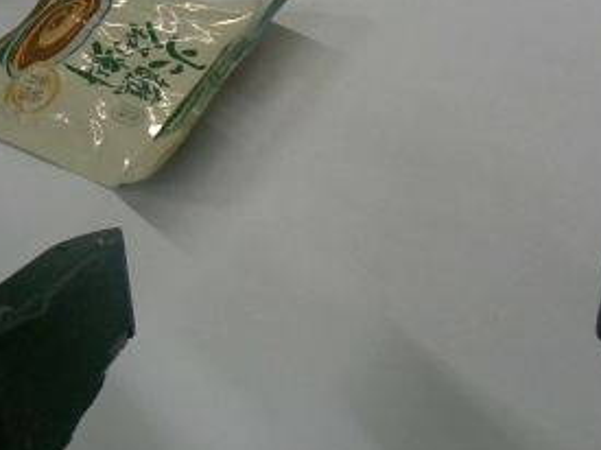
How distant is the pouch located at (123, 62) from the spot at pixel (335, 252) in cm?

~14.7 cm

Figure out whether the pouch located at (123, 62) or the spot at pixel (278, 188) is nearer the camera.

The spot at pixel (278, 188)

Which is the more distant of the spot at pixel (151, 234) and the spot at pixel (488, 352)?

The spot at pixel (151, 234)

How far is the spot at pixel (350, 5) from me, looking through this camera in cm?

~25.6 cm

